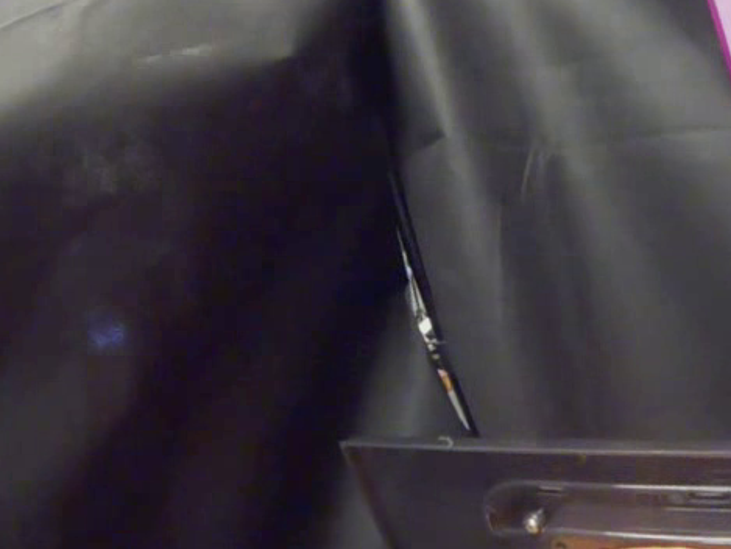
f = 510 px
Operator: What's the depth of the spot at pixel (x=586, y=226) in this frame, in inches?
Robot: 14.7
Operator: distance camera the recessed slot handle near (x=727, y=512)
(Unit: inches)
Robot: 4.5
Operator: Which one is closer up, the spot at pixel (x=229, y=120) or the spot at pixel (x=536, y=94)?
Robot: spot at pixel (x=229, y=120)
